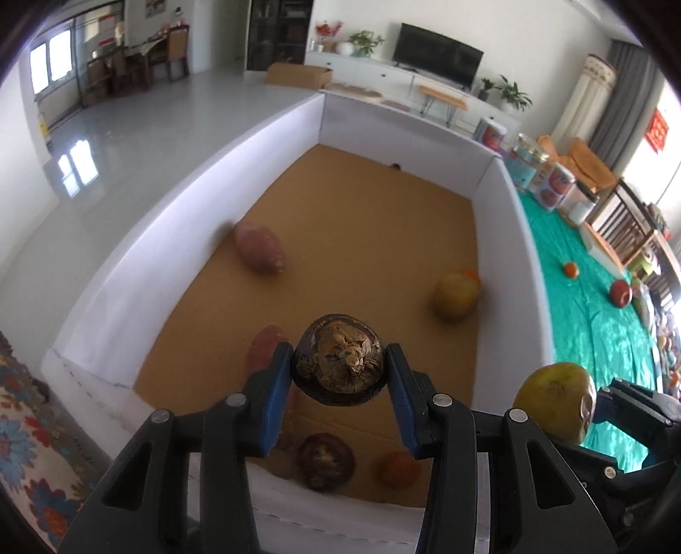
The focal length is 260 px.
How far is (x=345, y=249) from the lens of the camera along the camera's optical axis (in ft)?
0.920

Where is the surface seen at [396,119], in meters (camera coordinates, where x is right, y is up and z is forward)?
(0.089, 0.246, 0.335)

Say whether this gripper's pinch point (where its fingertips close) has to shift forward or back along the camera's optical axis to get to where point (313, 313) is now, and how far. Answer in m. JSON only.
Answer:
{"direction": "forward", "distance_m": 0.102}

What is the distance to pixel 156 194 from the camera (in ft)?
3.661

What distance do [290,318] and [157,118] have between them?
8.708ft

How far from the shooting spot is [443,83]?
1990 millimetres

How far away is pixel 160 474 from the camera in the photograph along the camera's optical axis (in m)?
0.042

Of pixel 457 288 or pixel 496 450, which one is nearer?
pixel 496 450

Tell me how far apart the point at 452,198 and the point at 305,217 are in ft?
0.803

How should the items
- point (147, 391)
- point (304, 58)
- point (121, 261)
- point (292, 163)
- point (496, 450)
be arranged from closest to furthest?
point (496, 450)
point (121, 261)
point (147, 391)
point (292, 163)
point (304, 58)

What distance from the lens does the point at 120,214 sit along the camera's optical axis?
100.9cm

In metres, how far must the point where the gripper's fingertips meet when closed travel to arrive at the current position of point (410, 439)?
0.067

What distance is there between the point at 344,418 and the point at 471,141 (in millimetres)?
400

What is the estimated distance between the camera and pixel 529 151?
0.406m

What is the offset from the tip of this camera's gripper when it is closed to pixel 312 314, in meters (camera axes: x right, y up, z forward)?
(-0.021, 0.007, 0.101)

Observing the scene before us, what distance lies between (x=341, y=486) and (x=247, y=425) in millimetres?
141

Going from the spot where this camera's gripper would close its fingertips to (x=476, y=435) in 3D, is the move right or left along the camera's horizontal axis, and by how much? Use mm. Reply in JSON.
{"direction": "right", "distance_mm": 44}

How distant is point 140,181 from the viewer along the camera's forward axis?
115.9 centimetres

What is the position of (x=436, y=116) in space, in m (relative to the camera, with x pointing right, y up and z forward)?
(1.024, 1.709, 2.184)

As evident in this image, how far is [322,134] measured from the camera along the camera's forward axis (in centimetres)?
38.8

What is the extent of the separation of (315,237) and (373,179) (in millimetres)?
153

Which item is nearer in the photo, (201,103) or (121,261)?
(121,261)

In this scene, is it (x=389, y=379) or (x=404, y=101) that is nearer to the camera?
(x=389, y=379)

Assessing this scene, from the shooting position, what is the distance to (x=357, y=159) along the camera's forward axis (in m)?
0.392

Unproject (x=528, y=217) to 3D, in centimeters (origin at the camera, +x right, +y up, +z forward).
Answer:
(39.8, 13.6, 43.0)

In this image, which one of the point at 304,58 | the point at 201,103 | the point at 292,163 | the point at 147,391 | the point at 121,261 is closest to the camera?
the point at 121,261

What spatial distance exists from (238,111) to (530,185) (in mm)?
2162
